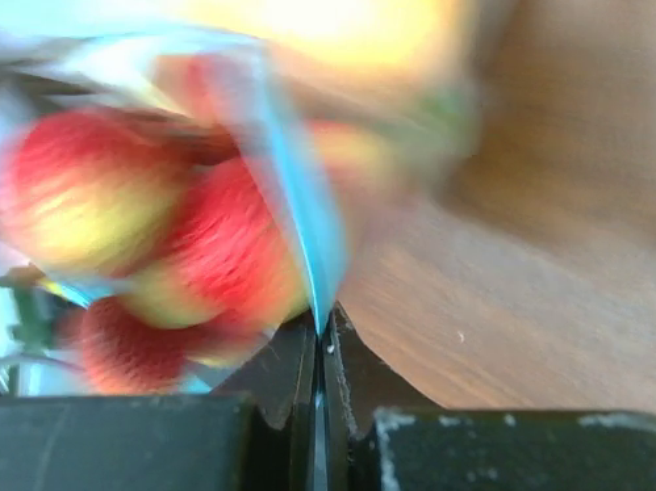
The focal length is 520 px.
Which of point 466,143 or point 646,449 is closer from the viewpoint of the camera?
point 646,449

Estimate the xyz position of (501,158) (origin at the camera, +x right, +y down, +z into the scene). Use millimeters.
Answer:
(104, -52, 310)

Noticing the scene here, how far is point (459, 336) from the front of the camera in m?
0.340

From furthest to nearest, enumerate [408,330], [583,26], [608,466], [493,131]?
[408,330], [493,131], [583,26], [608,466]

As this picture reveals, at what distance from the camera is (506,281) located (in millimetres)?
315

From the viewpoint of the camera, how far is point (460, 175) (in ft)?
1.077

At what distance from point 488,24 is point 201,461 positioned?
12.95 inches

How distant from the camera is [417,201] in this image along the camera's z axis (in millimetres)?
351

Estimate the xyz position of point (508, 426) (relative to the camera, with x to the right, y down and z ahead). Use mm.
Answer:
(11, 11, 33)

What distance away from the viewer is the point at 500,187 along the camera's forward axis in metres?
0.313

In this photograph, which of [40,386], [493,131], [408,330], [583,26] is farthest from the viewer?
[40,386]

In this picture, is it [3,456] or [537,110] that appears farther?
[537,110]

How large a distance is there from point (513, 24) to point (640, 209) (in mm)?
126

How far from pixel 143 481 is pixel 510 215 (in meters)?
0.306

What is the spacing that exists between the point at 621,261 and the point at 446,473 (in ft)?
0.934

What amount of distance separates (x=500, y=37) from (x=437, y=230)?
0.403 ft

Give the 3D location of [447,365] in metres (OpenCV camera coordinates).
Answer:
(0.081, 0.081, 0.348)

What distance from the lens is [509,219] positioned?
0.311m

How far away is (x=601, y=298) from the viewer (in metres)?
0.282

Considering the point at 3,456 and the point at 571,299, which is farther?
the point at 571,299

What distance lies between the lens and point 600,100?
273 mm

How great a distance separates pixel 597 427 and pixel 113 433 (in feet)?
0.101

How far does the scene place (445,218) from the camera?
1.110 ft
